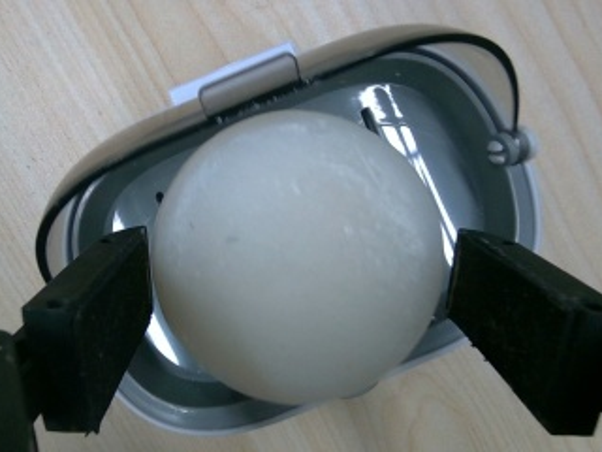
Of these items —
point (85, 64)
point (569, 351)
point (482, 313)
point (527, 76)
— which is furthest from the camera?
point (527, 76)

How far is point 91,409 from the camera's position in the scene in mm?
64

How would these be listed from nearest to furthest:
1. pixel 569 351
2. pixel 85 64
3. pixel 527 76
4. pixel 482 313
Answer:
pixel 569 351 → pixel 482 313 → pixel 85 64 → pixel 527 76

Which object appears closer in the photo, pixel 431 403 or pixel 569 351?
pixel 569 351

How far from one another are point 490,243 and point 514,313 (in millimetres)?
16

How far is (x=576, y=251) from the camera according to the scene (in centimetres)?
17.1

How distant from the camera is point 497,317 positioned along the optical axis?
84 mm

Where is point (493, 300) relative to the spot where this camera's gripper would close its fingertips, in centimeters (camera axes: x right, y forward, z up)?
(4.0, -2.8, -0.6)

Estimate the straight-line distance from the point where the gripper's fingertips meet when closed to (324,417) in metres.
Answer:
0.084

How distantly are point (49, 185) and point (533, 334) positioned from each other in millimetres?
153

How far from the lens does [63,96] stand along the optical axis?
141mm

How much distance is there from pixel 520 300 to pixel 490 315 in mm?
10

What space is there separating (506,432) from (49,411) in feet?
0.573

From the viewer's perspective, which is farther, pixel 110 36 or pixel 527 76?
pixel 527 76

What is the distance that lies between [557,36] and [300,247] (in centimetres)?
14.8

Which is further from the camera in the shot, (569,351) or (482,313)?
(482,313)

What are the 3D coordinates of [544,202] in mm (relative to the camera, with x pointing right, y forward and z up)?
(95, 168, 9)

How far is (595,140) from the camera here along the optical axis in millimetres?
168

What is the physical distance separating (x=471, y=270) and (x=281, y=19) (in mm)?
111

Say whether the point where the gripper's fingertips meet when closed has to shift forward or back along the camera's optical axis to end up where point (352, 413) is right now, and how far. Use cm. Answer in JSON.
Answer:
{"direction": "forward", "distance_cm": 5.1}

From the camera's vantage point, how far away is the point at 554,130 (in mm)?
166

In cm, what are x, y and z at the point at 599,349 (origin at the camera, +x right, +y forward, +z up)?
(4.6, 6.7, -1.9)

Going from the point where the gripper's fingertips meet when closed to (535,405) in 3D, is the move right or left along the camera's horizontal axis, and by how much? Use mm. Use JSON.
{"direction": "right", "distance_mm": 42}

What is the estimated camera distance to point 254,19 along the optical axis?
0.148 m

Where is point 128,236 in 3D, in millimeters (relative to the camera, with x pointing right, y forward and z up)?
(-38, 87, -2)

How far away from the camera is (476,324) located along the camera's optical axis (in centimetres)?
9.1

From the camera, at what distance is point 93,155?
137mm
